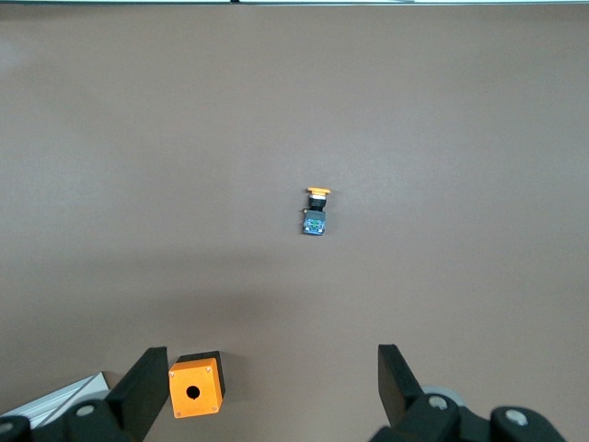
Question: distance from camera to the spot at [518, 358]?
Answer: 63.5 centimetres

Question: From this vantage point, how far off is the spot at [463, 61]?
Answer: 61.1 centimetres

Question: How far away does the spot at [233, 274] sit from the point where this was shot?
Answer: 62.5 centimetres

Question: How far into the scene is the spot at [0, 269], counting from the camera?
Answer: 61.9 centimetres

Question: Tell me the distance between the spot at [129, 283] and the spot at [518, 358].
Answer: 70.8 centimetres

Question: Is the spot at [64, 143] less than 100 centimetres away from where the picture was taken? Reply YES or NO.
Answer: YES

